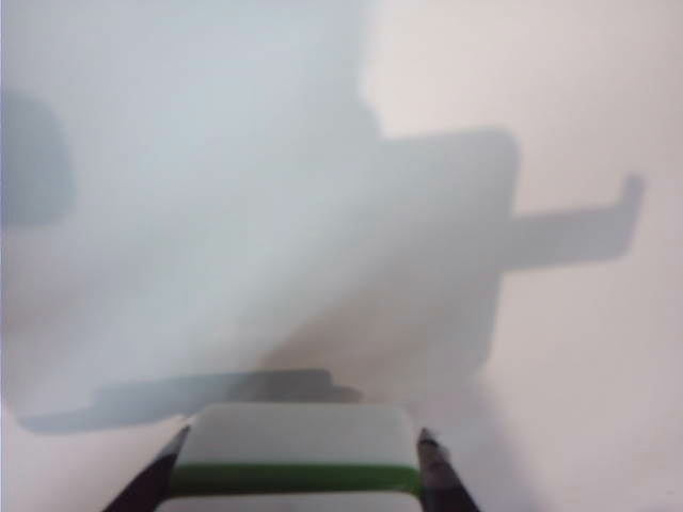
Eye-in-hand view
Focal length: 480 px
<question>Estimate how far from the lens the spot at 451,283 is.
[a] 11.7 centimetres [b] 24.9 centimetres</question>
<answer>[a]</answer>
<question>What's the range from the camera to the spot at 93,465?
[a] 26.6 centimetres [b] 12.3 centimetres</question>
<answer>[b]</answer>
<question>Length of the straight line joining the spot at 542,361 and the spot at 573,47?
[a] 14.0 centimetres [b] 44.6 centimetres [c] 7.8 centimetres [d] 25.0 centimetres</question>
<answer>[c]</answer>
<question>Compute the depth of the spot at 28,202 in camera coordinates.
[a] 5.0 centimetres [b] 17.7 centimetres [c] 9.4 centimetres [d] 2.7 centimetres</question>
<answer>[c]</answer>
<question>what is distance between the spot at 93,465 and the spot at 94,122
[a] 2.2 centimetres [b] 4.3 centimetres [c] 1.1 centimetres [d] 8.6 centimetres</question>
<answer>[d]</answer>
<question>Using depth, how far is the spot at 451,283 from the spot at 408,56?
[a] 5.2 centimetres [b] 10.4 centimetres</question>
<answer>[a]</answer>
